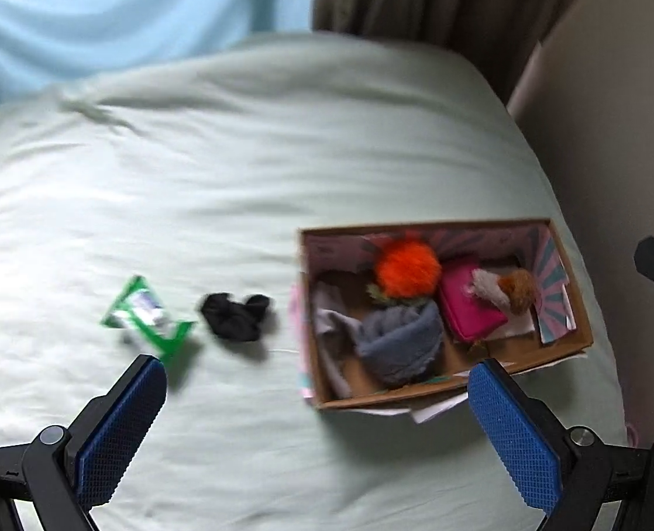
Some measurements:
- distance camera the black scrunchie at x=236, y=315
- 38 cm
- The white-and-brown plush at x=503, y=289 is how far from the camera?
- 38 cm
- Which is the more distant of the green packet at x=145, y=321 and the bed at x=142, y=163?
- the bed
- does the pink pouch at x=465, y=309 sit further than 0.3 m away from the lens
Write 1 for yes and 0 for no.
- 1
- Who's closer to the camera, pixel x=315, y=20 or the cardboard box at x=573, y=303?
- the cardboard box at x=573, y=303
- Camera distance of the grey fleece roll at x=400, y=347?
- 34 cm
